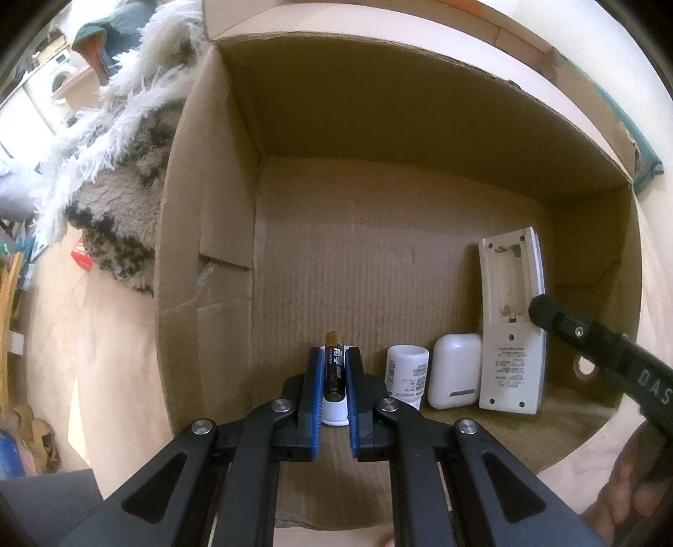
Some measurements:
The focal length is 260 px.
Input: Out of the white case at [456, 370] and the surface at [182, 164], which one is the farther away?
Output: Probably the white case at [456, 370].
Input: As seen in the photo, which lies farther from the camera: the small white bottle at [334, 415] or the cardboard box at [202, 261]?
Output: The small white bottle is further away.
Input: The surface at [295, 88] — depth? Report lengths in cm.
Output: About 8.8 centimeters.
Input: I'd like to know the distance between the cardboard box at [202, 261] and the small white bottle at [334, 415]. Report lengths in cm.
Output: approx 11.0 centimeters
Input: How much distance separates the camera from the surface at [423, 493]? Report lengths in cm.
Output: 4.2 centimeters, roughly.
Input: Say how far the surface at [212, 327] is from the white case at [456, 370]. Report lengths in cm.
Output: They're about 14.5 centimeters apart.
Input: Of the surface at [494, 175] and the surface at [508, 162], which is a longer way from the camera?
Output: The surface at [494, 175] lies farther out.
